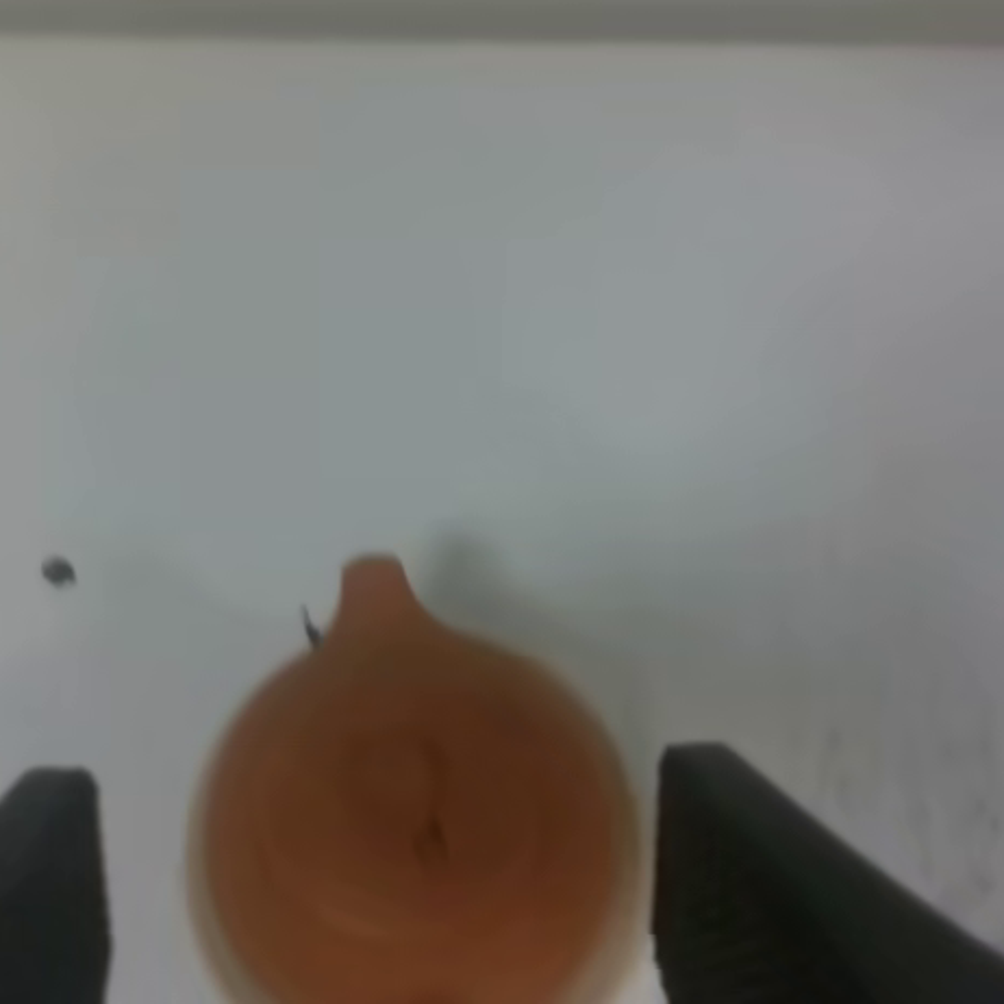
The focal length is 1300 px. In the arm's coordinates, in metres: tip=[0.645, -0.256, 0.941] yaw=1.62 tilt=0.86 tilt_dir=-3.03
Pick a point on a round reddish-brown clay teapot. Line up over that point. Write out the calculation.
Round reddish-brown clay teapot: pixel (413, 835)
Where the gripper would land: (395, 995)
Gap right in the image ≈ 0.004 m
Gap up in the image ≈ 0.029 m
Image right, in the arm's axes = (cos(yaw), sin(yaw)) = (cos(1.62), sin(1.62)) = (-0.049, 0.999)
Image up, in the arm's axes = (-sin(yaw), cos(yaw)) = (-0.999, -0.049)
Move = gap right × image right + gap up × image up = 0.004 × (-0.049, 0.999) + 0.029 × (-0.999, -0.049) = (-0.029, 0.003) m
Target = tip + move = (0.645, -0.256) + (-0.029, 0.003) = (0.616, -0.253) m
Length of the move = √((-0.029)² + 0.003²) = 0.029 m
Lined up before moving (within 0.02 m)? 0.029 ≥ 0.02, so no
